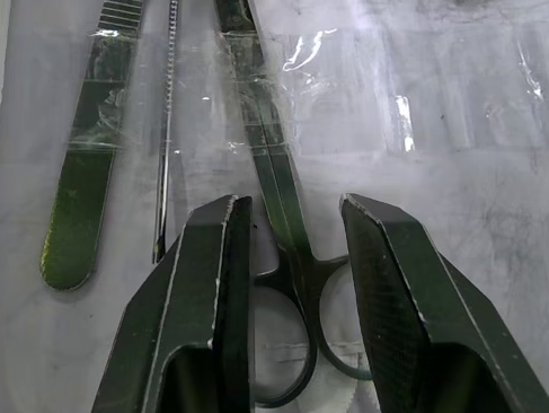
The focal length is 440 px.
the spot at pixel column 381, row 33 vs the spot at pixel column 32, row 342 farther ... the spot at pixel column 381, row 33
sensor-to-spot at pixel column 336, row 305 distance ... 0.11 m
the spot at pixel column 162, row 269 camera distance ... 0.07 m
